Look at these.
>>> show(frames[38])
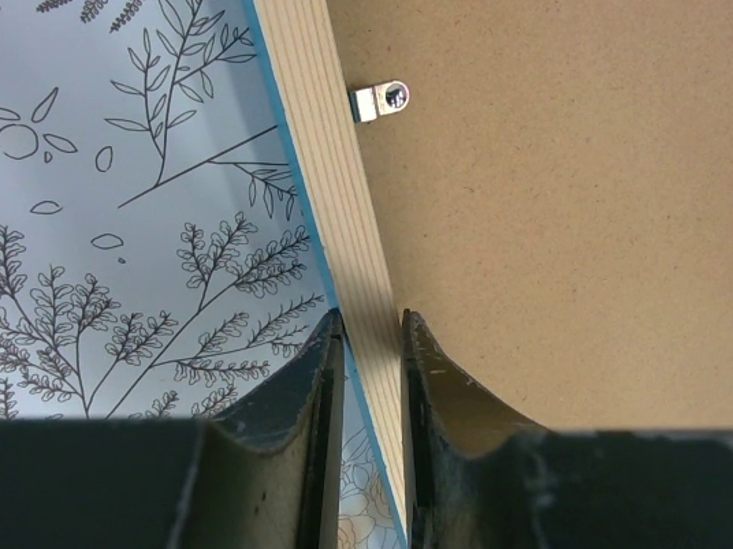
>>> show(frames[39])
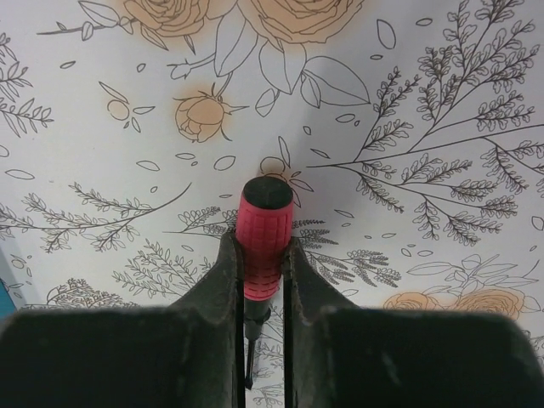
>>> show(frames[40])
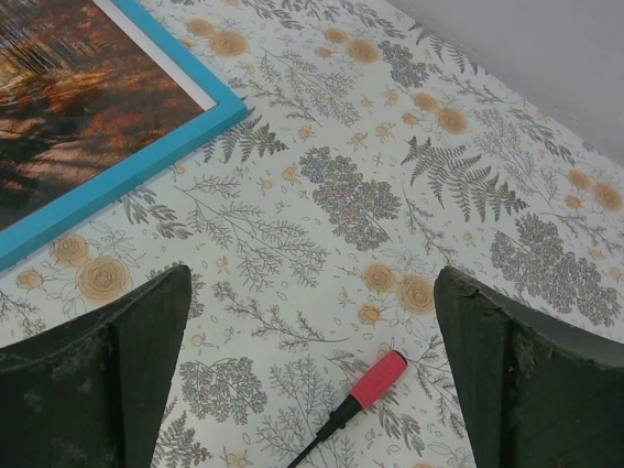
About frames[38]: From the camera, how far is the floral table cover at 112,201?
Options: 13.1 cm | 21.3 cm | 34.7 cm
13.1 cm

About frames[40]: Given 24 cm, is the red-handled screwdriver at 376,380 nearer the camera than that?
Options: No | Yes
No

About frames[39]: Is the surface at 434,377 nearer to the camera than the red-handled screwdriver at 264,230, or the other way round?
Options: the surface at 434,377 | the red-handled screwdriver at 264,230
the surface at 434,377

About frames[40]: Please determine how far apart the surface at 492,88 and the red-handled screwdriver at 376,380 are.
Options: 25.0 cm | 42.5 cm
42.5 cm

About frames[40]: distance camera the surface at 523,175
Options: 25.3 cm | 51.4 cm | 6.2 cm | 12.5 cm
51.4 cm

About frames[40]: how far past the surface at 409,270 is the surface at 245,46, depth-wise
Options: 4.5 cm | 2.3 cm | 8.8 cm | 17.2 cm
8.8 cm

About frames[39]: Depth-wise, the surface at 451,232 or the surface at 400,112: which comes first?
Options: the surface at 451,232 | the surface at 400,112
the surface at 400,112

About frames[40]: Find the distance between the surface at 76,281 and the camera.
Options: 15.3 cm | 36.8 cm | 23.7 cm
36.8 cm

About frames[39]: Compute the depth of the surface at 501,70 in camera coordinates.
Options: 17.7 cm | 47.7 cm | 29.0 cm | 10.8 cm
10.8 cm

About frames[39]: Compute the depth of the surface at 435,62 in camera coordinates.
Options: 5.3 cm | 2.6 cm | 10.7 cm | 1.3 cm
10.7 cm

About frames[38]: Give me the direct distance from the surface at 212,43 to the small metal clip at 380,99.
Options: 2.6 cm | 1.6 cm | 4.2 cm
4.2 cm

